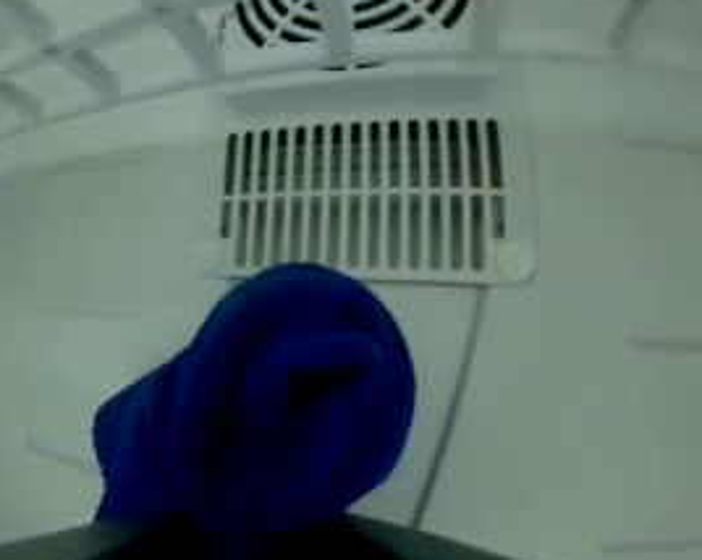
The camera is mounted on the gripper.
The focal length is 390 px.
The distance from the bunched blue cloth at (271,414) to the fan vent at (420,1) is thirteen centimetres.
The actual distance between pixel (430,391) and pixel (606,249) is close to seven centimetres.
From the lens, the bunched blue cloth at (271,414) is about seven centimetres away.
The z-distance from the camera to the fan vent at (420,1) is eleven centimetres.
